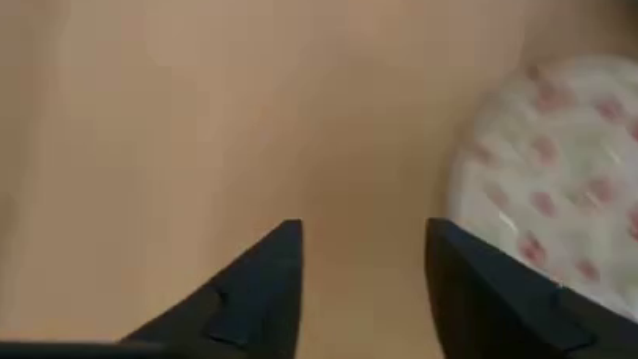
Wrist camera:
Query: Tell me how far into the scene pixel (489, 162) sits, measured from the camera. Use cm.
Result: 24.7 cm.
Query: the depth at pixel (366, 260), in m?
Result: 0.264 m.
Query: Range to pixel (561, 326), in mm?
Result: 62 mm.
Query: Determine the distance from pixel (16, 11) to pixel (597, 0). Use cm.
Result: 30.4 cm.
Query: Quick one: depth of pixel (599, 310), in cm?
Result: 6.6 cm.
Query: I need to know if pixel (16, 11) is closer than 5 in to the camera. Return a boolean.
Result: False
